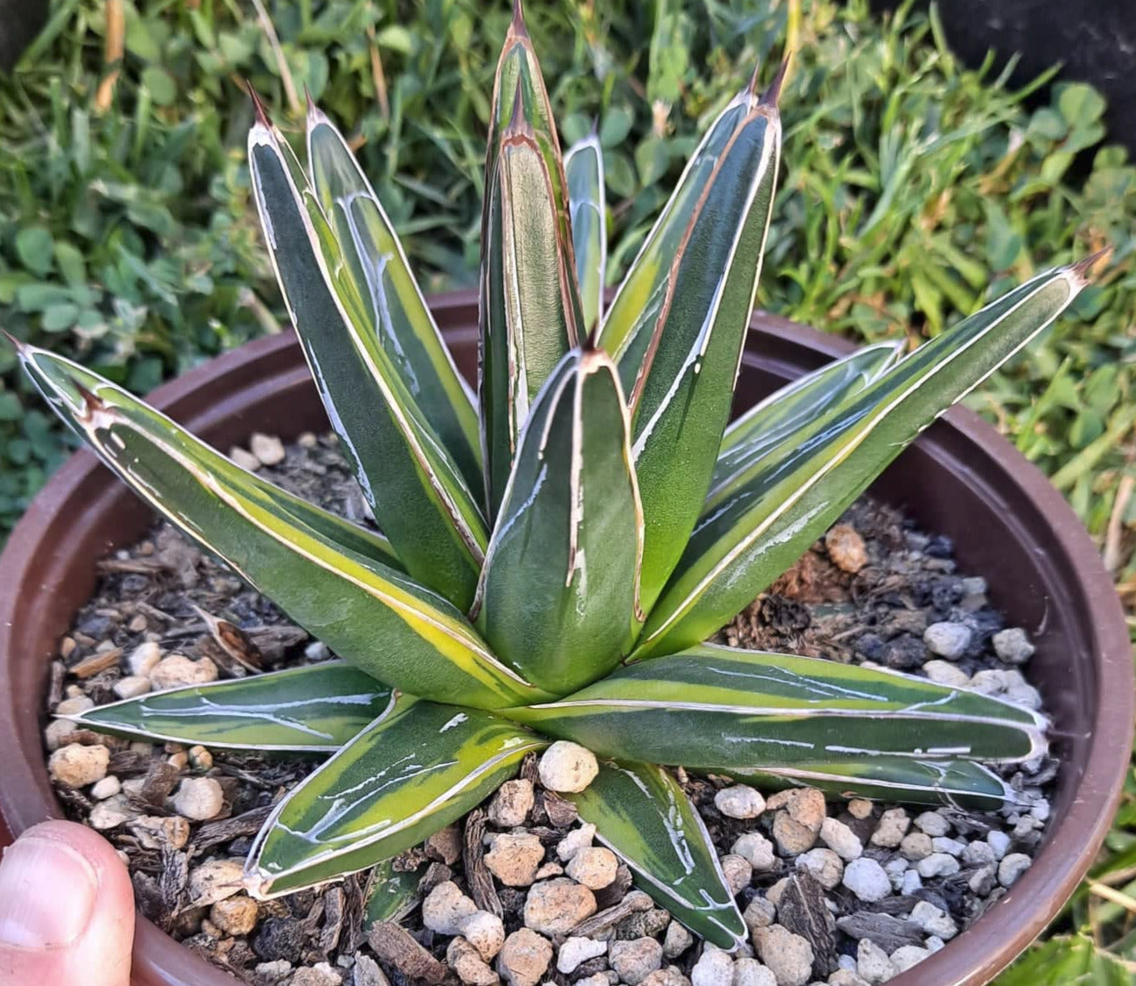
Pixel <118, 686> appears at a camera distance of 26 cm.
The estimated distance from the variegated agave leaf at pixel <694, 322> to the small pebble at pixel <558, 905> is 8 cm.
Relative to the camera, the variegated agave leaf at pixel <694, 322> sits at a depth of 22 cm.
